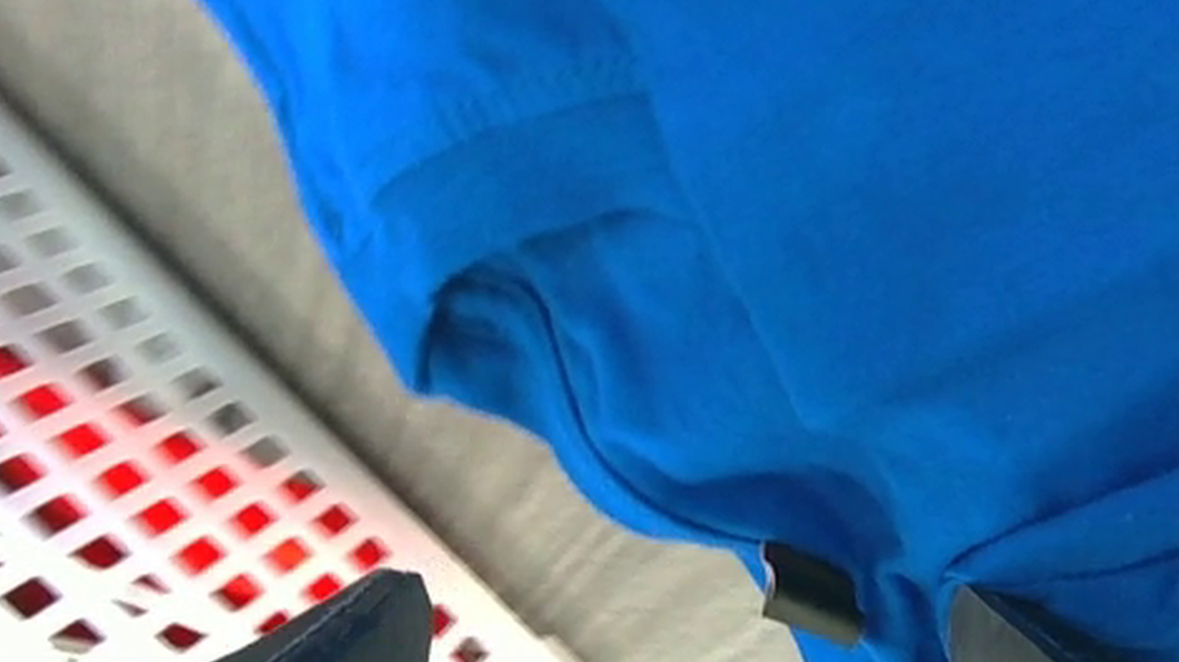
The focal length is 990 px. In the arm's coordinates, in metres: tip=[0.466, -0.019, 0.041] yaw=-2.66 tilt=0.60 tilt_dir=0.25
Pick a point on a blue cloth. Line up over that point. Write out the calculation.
Blue cloth: at (1024, 231)
Spot straight below the gripper: (735, 538)
Error right in the picture ~ 0.031 m
Error up in the picture ~ 0.060 m
Picture right, in the arm's axes = (cos(yaw), sin(yaw)) = (cos(-2.66), sin(-2.66)) = (-0.886, -0.463)
Picture up, in the arm's axes = (-sin(yaw), cos(yaw)) = (0.463, -0.886)
Move = error right * picture right + error up * picture up = 0.031 * (-0.886, -0.463) + 0.060 * (0.463, -0.886) = (0.000, -0.068) m
Target = tip + move = (0.466, -0.019) + (0.000, -0.068) = (0.466, -0.087) m
Length of the move = sqrt(0.000**2 + (-0.068)**2) = 0.068 m
Already lined up (within 0.02 m)? 0.068 >= 0.02, so no
